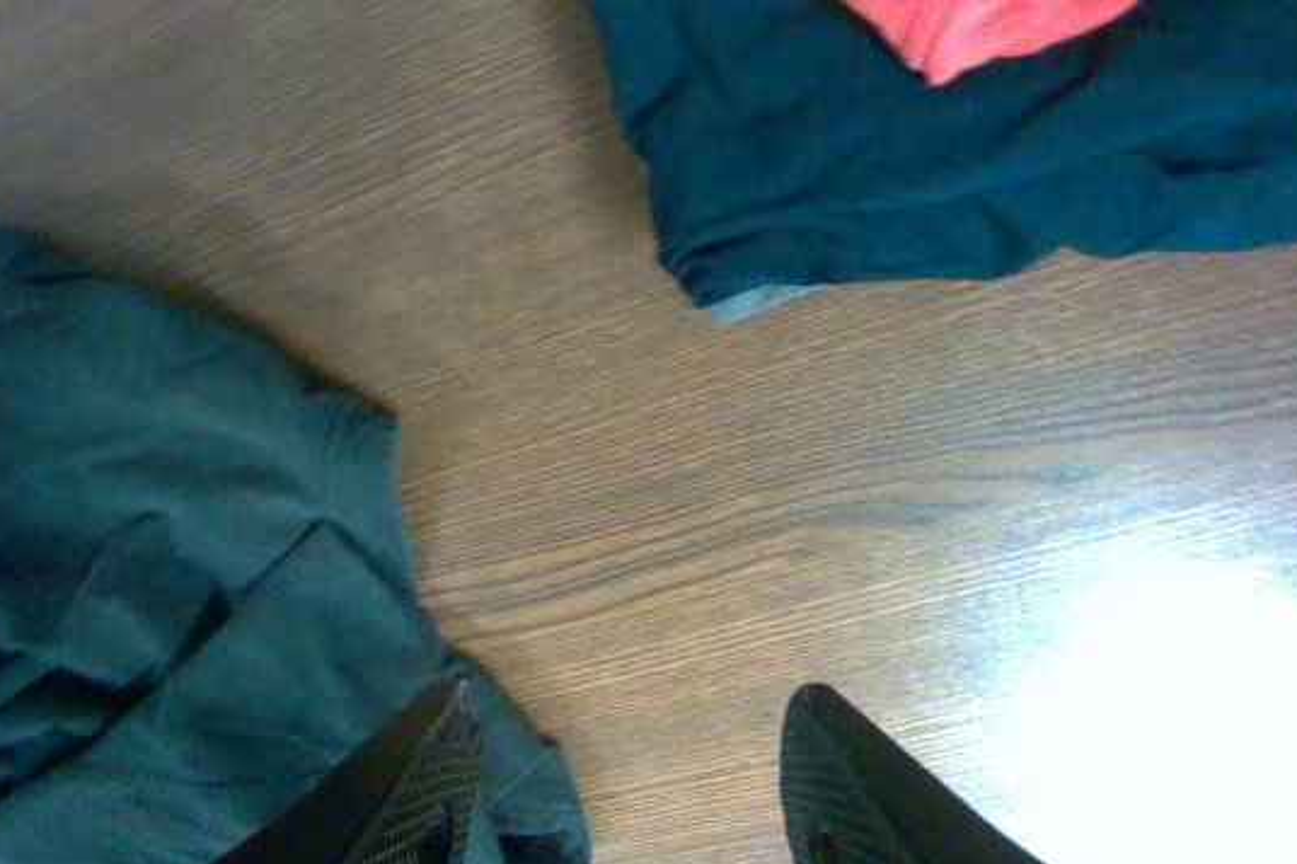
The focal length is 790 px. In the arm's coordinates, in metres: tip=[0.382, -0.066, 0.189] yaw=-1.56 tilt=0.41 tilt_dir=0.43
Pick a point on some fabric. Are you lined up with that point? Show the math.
Fabric: pixel (146, 632)
Going straight down, the gripper lands at: (723, 500)
Error right in the image ≈ -0.238 m
Error up in the image ≈ -0.061 m
Image right, in the arm's axes = (cos(yaw), sin(yaw)) = (cos(-1.56), sin(-1.56)) = (0.011, -1.000)
Image up, in the arm's axes = (-sin(yaw), cos(yaw)) = (1.000, 0.011)
Move = error right * image right + error up * image up = -0.238 * (0.011, -1.000) + (-0.061) * (1.000, 0.011) = (-0.064, 0.237) m
Goal = tip + move = (0.382, -0.066) + (-0.064, 0.237) = (0.318, 0.171) m
Length of the move = sqrt((-0.064)^2 + 0.237^2) = 0.245 m
Lined up (within 0.02 m)? 0.245 >= 0.02, so no
